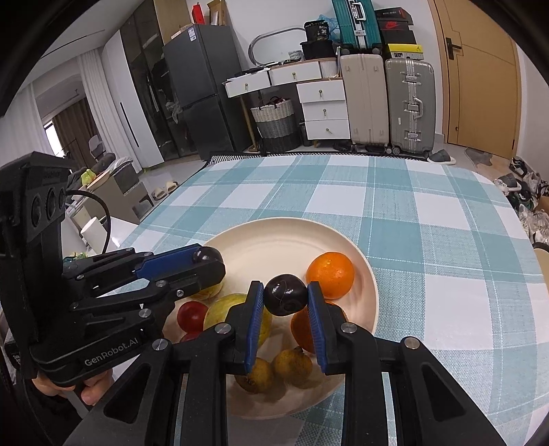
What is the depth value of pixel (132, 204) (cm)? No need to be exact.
Approx. 145 centimetres
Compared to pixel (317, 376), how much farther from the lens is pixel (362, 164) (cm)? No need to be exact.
Approx. 25 centimetres
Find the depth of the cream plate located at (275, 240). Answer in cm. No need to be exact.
Approx. 26 centimetres
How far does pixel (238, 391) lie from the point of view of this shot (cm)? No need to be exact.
Approx. 14 centimetres
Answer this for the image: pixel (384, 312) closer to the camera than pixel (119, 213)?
Yes
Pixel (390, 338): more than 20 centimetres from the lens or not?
No
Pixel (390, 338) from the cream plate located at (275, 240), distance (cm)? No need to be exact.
Approx. 17 centimetres
